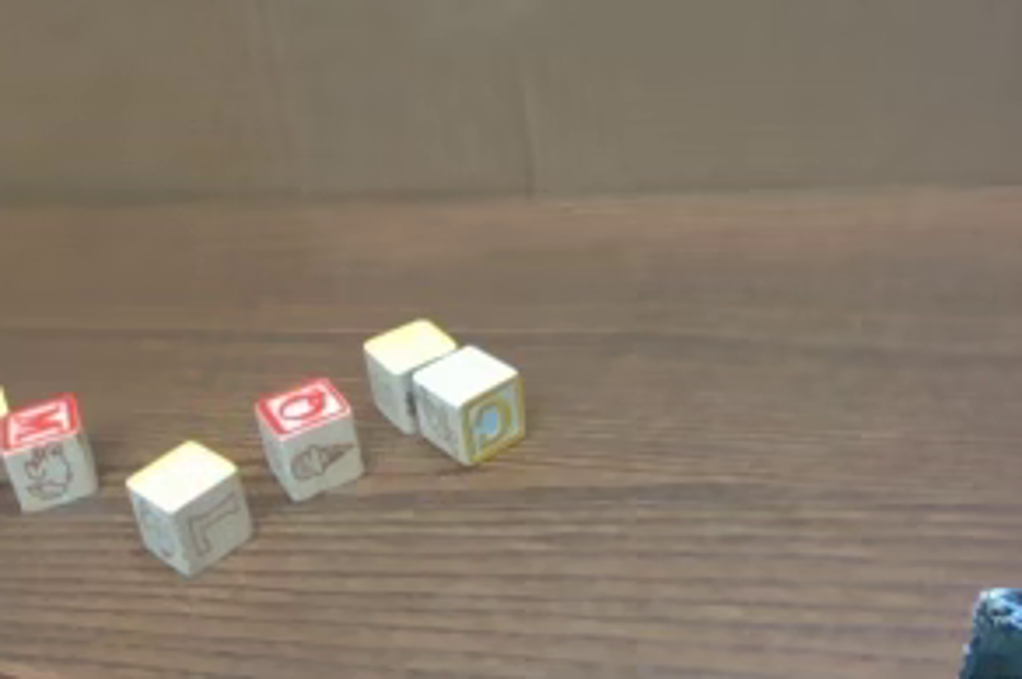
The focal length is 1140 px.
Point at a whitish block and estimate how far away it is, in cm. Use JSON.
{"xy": [470, 383], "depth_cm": 42.5}
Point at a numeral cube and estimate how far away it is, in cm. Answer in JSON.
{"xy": [43, 432], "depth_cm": 44.1}
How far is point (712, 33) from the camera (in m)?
0.59
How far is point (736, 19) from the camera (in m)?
0.58
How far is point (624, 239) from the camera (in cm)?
58.0
